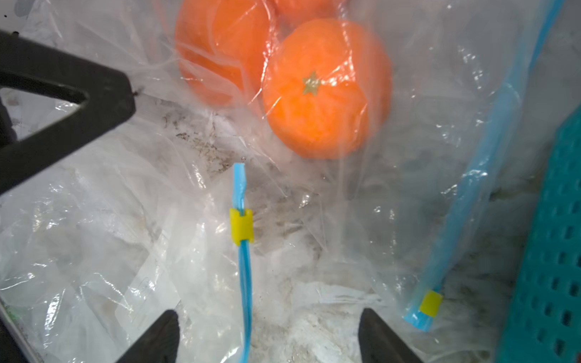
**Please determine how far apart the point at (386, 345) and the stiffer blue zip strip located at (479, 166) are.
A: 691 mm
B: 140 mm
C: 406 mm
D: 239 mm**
B

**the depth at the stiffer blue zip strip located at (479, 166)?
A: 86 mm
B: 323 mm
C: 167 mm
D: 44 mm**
C

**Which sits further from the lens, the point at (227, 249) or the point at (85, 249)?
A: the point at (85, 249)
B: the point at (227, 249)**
A

